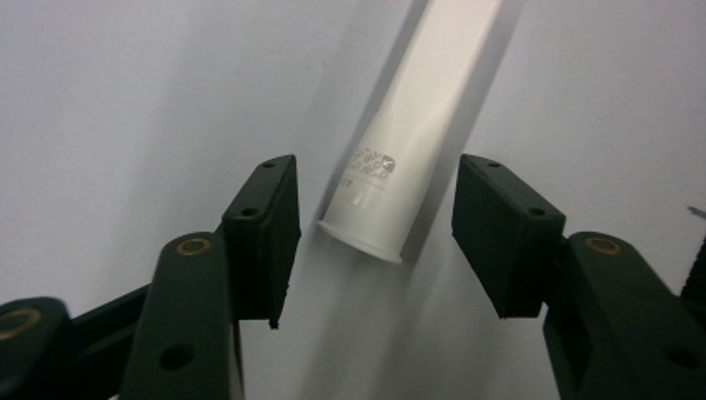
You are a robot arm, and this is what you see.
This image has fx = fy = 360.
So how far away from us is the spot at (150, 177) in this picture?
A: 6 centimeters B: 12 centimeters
B
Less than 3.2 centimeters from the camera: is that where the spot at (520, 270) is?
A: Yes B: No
B
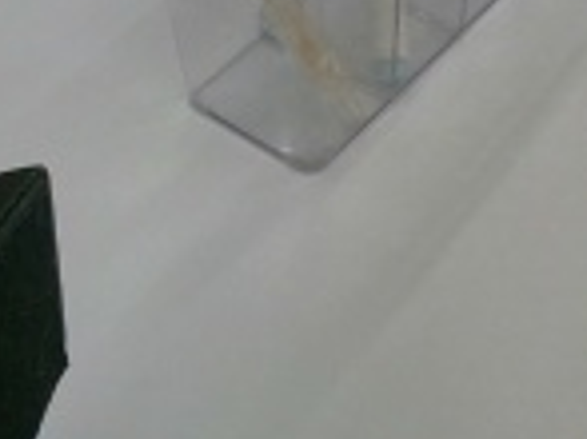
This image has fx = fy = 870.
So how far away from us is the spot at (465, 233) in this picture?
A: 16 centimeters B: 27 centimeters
B
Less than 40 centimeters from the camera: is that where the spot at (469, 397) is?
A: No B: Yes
B
